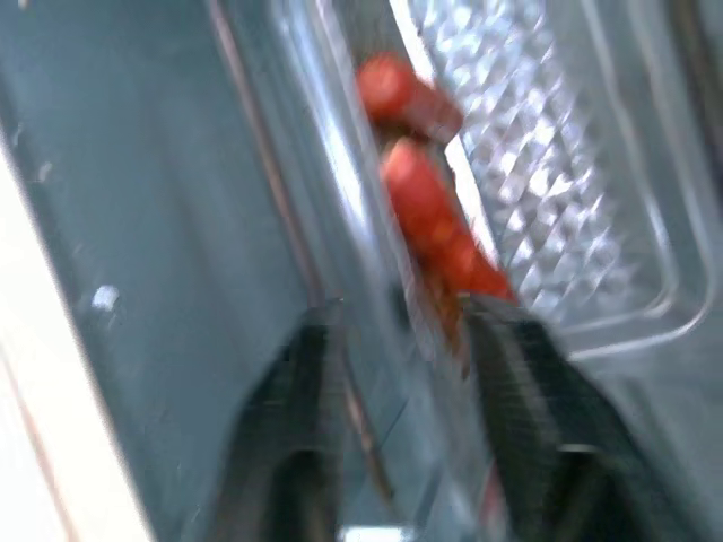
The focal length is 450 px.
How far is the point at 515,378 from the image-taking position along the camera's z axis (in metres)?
0.069

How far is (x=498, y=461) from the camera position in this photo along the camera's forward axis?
77 mm

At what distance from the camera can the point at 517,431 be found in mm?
68

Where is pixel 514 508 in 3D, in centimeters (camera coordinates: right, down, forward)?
(2.5, 3.8, 7.1)

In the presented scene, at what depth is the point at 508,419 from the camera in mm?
72

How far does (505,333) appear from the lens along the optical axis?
0.077 meters

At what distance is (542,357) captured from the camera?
0.072 meters

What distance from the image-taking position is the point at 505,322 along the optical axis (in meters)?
0.080

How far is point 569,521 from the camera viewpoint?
0.062m

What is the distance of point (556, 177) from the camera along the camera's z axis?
0.227 m
